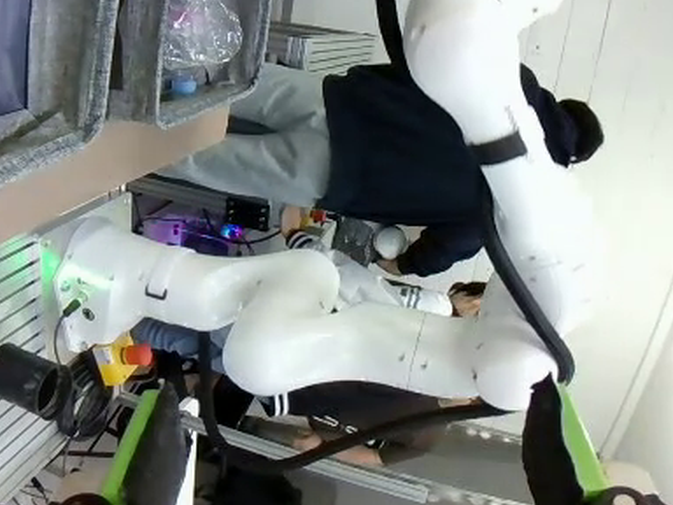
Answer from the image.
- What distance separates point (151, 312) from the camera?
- 0.90 m.
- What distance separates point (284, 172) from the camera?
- 1.59 m.
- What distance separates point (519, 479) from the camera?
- 3.90 m.
